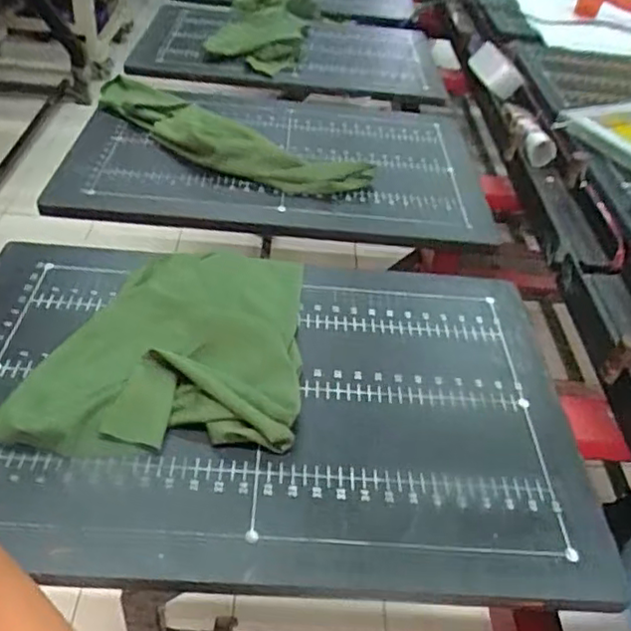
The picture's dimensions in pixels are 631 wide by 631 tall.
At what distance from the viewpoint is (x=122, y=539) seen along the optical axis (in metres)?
0.49

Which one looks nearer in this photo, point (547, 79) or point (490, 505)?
point (490, 505)

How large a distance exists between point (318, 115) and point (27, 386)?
0.65m

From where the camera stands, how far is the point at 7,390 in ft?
1.92

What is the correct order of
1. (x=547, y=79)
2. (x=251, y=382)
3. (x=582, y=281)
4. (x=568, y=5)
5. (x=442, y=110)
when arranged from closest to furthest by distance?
1. (x=251, y=382)
2. (x=582, y=281)
3. (x=442, y=110)
4. (x=547, y=79)
5. (x=568, y=5)

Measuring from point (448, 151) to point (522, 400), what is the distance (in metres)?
0.52

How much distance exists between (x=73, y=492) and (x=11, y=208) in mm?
1981

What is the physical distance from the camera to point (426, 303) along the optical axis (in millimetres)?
734

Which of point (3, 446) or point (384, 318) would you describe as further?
point (384, 318)

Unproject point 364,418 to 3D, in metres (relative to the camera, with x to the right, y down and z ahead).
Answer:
(0.046, 0.096, 0.609)

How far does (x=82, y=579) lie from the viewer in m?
0.46

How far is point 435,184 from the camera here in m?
0.94

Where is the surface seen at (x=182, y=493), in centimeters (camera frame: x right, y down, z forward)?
(-10.6, 14.2, 52.5)

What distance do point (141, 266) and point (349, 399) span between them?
283mm

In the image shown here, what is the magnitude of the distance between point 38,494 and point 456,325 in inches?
17.15

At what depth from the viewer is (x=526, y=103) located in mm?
1237

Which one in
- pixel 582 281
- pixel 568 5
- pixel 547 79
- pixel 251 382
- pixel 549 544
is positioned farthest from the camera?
pixel 568 5

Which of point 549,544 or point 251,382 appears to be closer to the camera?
point 549,544

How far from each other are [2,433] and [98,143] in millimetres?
515

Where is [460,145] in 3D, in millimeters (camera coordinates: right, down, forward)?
(225, -263, 1018)

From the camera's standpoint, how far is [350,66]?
49.59 inches

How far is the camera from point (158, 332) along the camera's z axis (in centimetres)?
64.1

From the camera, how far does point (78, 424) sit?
1.799 ft
